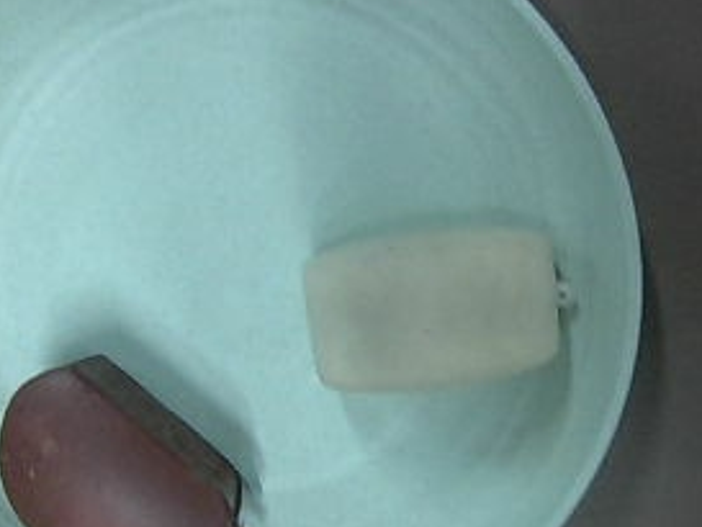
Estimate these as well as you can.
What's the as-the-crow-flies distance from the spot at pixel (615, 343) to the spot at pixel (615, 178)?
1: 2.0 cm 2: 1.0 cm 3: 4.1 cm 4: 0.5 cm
3
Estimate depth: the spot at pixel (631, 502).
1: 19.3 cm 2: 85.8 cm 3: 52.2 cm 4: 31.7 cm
4
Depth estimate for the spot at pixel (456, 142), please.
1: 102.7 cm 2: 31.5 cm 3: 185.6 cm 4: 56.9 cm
2
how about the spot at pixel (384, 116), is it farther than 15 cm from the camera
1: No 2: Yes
2
